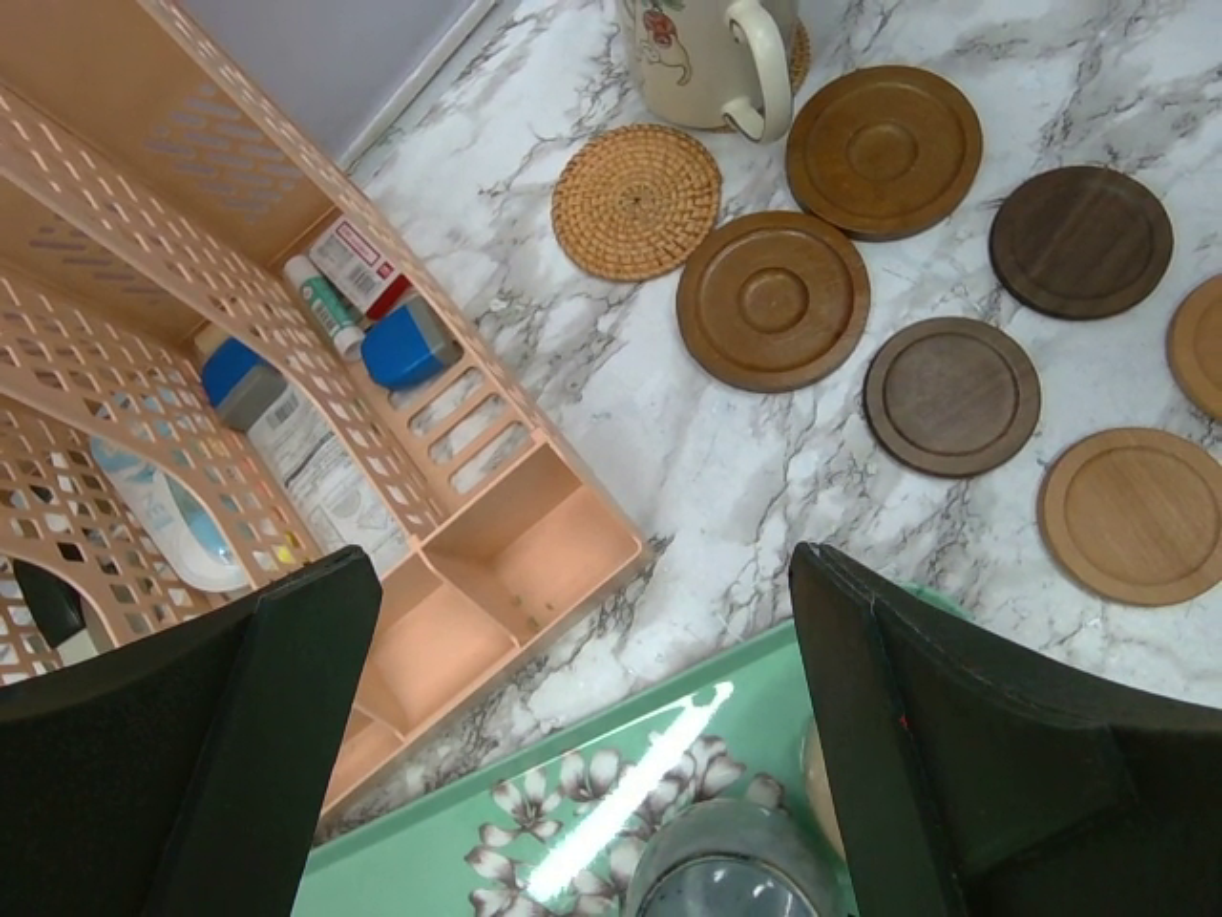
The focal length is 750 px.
- the woven coaster at (638, 191) width, estimated (mm): 106
- sensor-to-woven coaster at (638, 191) distance (mm): 467
- camera range to the dark coaster at (1079, 239) (mm): 402
- lens-to-marble at (732, 476) distance (mm): 423
